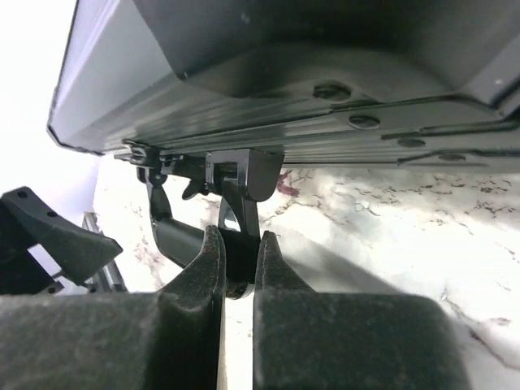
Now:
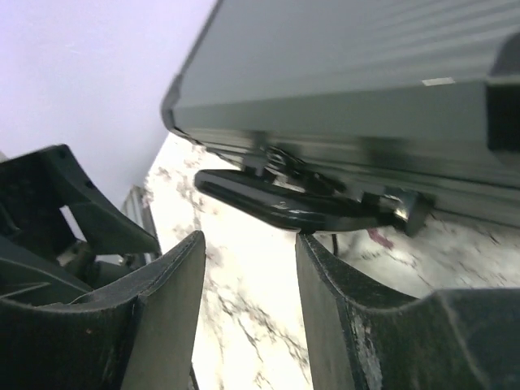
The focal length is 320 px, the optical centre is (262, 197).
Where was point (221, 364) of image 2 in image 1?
hidden
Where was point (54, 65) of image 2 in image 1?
out of view
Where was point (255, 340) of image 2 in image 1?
hidden
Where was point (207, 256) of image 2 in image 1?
[155, 259]
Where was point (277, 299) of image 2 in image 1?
hidden
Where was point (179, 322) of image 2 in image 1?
on the gripper
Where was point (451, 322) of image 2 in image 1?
on the gripper
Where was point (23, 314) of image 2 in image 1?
on the gripper
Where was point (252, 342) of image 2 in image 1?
hidden
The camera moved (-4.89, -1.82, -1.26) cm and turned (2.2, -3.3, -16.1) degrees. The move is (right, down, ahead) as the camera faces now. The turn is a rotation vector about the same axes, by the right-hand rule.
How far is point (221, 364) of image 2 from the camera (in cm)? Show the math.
Match in image 1: hidden, so can't triangulate
Depth ≈ 27.1 cm
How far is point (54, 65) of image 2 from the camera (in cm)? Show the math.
Match in image 1: out of view, so can't triangulate
Depth ≈ 54.5 cm
